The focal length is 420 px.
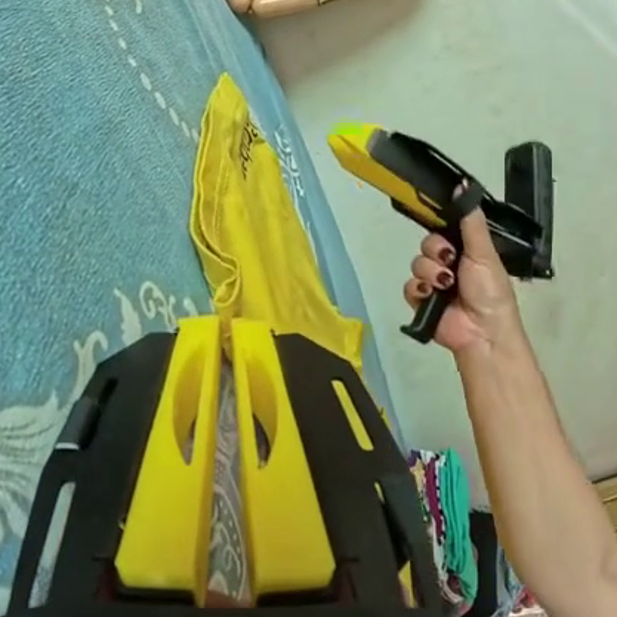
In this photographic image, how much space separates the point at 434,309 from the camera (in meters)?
0.32

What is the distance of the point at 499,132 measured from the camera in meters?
0.96

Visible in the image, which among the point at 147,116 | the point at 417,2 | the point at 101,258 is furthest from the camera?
the point at 417,2

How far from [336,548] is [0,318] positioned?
13.1 centimetres

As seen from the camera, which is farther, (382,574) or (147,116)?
(147,116)

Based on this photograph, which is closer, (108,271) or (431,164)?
(108,271)

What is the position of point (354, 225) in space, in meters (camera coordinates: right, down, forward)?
(0.124, -0.218, 1.097)

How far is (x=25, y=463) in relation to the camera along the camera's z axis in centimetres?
11.3

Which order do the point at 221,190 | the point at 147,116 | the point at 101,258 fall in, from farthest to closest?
the point at 221,190
the point at 147,116
the point at 101,258

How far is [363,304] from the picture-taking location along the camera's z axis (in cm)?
111.3

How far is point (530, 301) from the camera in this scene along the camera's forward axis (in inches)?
49.46

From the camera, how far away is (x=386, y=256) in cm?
114.8

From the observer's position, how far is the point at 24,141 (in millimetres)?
147

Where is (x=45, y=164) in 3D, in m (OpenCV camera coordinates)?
(-0.117, -0.068, 0.158)

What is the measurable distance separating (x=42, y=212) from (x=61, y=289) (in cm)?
3.5

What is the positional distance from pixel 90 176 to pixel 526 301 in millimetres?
1335

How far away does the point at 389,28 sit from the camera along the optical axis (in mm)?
829

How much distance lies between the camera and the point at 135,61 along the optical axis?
26.9 centimetres

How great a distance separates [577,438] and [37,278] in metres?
2.08

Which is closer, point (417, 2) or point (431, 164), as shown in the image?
point (431, 164)

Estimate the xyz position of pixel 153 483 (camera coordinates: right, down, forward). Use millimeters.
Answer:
(-28, 33, 70)

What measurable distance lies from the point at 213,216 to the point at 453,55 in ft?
2.80

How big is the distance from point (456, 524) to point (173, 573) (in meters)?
1.39
